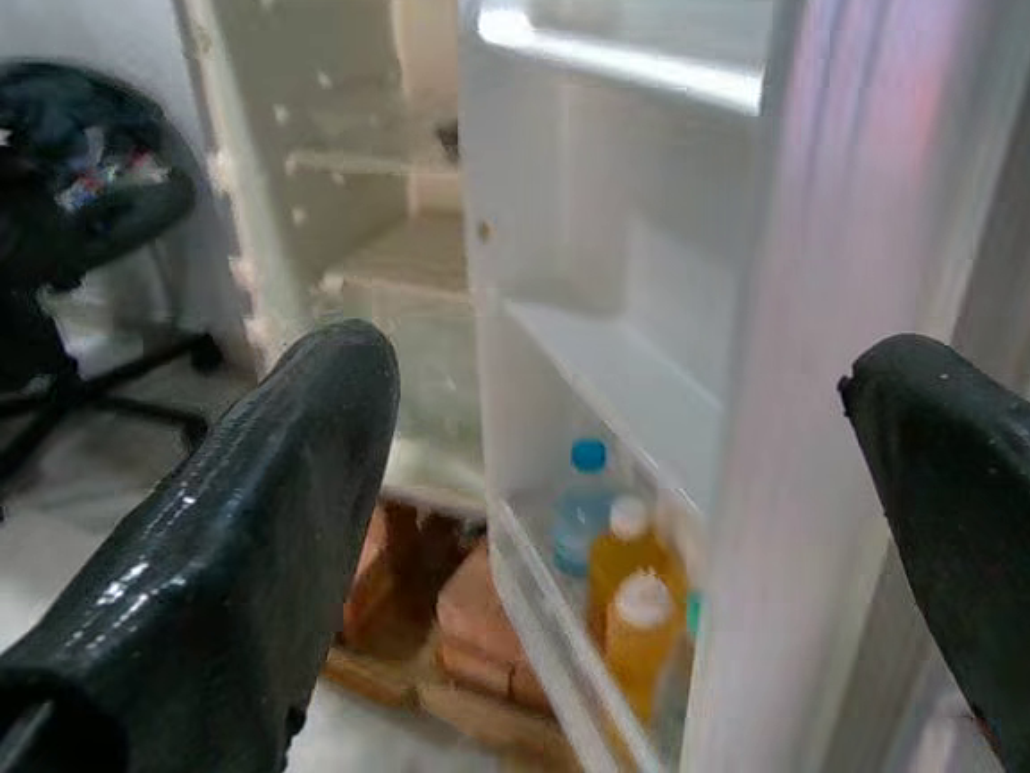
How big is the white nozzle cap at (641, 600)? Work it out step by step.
Real size ≈ 3.7 cm
Edge pixels: (623, 582), (662, 621)
Size in pixels = √((662 - 623)² + (621 - 582)²) = 55 px
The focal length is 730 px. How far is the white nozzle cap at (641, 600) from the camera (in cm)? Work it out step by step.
Distance = focal length × real size / size in pixels = 730 × 3.7 / 55 = 49.1 cm
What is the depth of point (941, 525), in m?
0.081
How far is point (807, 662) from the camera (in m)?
0.341
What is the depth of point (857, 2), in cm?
21.0
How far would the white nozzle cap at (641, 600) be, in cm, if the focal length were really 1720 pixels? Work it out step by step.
Distance = focal length × real size / size in pixels = 1720 × 3.7 / 55 = 115.7 cm
